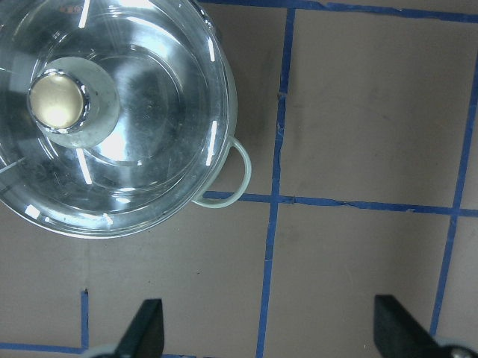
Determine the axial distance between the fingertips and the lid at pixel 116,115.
12.0 centimetres
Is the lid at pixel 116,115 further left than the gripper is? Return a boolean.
True
